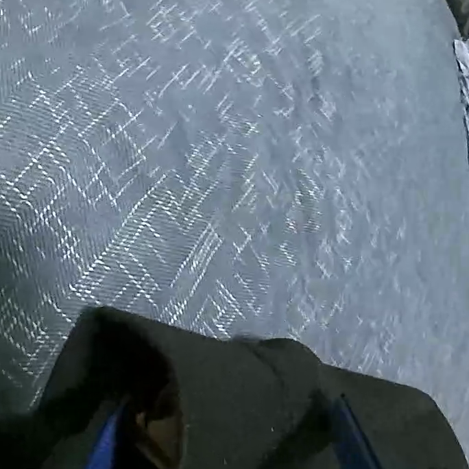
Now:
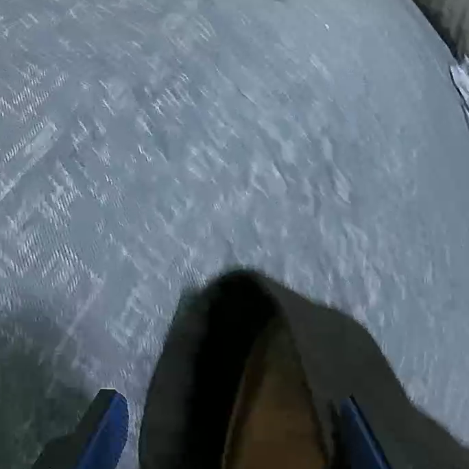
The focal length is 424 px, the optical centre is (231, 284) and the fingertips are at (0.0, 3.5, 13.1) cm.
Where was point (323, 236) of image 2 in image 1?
[296, 148]
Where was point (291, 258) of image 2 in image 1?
[255, 159]
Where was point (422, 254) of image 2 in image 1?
[398, 206]
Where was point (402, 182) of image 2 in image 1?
[389, 125]
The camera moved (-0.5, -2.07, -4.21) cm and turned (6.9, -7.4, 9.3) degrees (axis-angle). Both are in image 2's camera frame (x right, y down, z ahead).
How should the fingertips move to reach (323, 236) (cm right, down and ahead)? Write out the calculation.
In image 1: (296, 148)
Lens distortion: too large to triangulate
Depth ≈ 24.1 cm
Right of the camera = (x − centre x) × depth ÷ focal length = (323 − 231) × 24.1 ÷ 424 = 5.2 cm
Down from the camera = (y − centre y) × depth ÷ focal length = (236 − 284) × 24.1 ÷ 424 = -2.7 cm
From the fingertips = (right, down, depth) − fingertips = (5.2, -2.7, 24.1) − (0.0, 3.5, 13.1) = (5.2, -6.2, 11.0) cm
Between the fingers? no
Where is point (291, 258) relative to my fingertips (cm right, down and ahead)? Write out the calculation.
In image 1: (255, 159)
Lens distortion: small
Corrected for the turn = (255, 159) rotated by (-6.9, 7.4, -9.3) degrees = (293, 205)
Shift in y = 205 − 258 = -53 px
Pixels from centre = 205 − 284 = -79 px
Depth = (focal length × move down − pixels from centre × move ahead) ÷ shift = (424 × (-2.07) − (-79) × (-4.21)) ÷ (-53) = (-877.68 − 332.59) ÷ (-53) = -1210.27 ÷ (-53) = 22.8 cm
Right of the camera = (x − centre x) × depth ÷ focal length = (291 − 231) × 22.8 ÷ 424 = 3.2 cm
Down from the camera = (y − centre y) × depth ÷ focal length = (258 − 284) × 22.8 ÷ 424 = -1.4 cm
From the fingertips = (right, down, depth) − fingertips = (3.2, -1.4, 22.8) − (0.0, 3.5, 13.1) = (3.2, -4.9, 9.7) cm
Between the fingers? no
